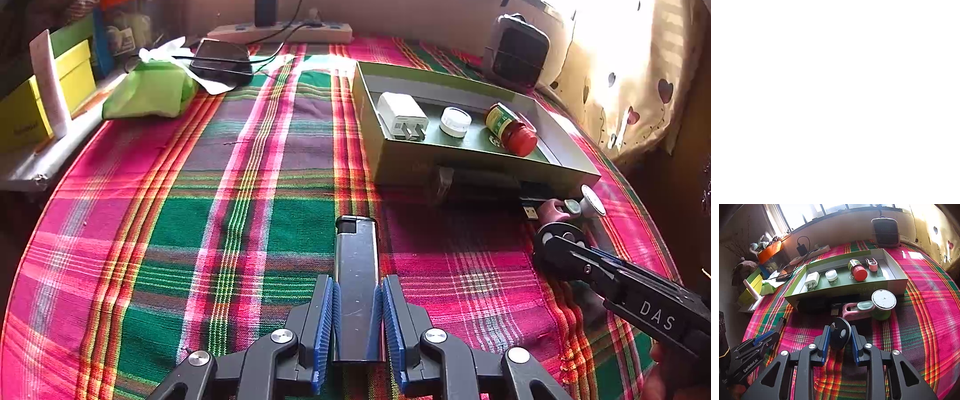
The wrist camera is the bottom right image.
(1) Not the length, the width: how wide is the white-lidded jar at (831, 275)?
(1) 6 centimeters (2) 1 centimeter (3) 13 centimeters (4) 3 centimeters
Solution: 4
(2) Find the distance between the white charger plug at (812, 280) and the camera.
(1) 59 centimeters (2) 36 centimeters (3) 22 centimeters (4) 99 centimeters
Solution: 3
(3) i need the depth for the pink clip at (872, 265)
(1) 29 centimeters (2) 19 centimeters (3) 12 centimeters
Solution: 2
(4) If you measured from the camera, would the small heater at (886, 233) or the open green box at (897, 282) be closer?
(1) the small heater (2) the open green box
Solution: 2
